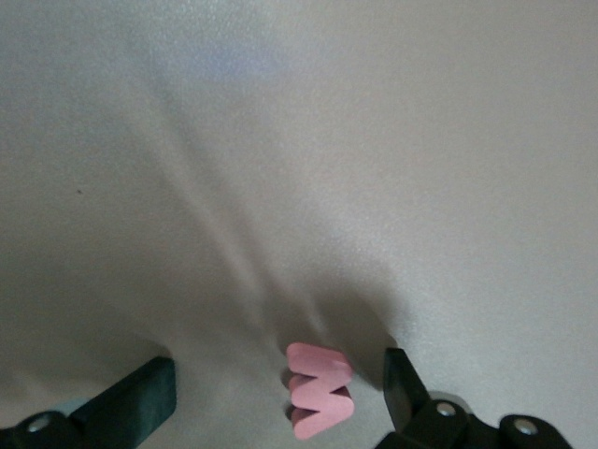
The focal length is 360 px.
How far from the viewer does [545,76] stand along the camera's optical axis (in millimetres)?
135

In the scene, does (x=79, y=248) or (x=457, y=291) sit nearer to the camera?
(x=79, y=248)

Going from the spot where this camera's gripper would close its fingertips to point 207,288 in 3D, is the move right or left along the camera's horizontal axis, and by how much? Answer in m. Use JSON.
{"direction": "left", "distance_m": 0.023}

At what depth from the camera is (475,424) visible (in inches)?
4.08

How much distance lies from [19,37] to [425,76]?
0.437ft

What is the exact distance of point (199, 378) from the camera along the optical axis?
134 mm

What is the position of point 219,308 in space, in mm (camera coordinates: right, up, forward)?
(-30, -29, 132)

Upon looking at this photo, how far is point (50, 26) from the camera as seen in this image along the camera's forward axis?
0.11m

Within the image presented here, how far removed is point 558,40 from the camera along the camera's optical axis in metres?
0.13

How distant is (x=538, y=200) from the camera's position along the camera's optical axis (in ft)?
0.47

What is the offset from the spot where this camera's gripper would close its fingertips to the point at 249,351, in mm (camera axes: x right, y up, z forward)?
(-10, 16, -29)

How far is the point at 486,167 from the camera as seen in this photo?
0.14 meters

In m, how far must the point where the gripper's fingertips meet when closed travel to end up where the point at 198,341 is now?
0.05

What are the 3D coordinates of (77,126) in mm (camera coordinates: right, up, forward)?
(-73, 33, 117)

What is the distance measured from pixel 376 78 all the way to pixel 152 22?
0.08 m

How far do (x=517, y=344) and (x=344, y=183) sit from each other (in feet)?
0.33

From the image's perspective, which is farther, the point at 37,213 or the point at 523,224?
the point at 523,224

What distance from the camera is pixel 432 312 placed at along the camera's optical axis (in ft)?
0.47

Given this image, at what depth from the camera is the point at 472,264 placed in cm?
14.2

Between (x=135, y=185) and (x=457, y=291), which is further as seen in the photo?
(x=457, y=291)

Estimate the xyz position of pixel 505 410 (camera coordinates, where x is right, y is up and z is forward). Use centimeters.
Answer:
(8.8, -7.8, 15.4)

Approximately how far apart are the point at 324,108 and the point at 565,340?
0.14 meters

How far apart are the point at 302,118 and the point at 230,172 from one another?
0.03 m

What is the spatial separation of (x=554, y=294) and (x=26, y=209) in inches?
7.93
